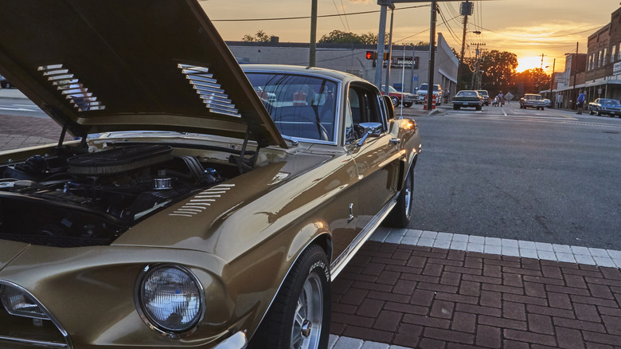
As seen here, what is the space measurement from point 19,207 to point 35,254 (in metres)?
0.62

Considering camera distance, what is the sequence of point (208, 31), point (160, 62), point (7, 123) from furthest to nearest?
point (7, 123)
point (160, 62)
point (208, 31)

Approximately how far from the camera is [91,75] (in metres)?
3.07

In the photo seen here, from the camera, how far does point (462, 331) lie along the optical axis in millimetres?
3301

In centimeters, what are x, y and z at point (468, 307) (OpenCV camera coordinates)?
(112, 94, 367)

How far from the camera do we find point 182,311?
1805mm

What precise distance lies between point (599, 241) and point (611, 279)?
1155 mm

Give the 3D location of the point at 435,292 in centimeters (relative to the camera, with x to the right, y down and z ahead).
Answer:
(94, 89, 393)

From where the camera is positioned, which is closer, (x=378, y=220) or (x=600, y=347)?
(x=600, y=347)

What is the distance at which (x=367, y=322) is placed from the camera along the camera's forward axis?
11.2ft

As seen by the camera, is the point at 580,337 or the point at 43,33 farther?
the point at 580,337

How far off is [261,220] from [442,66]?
6861cm

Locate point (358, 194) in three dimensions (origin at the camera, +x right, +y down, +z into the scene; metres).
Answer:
(0.32, 0.13, 3.44)

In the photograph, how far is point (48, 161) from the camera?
3361mm

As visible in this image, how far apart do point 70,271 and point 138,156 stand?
3.97ft

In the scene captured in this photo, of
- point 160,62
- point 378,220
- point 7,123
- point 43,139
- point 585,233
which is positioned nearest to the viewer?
point 160,62

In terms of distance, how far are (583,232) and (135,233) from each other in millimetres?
5103

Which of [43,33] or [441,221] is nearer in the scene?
[43,33]

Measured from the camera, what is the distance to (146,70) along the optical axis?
291 centimetres

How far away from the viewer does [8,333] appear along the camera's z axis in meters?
1.84

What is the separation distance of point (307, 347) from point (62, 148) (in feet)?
7.41

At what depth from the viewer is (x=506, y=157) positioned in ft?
35.8

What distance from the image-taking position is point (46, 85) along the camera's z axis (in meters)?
3.19
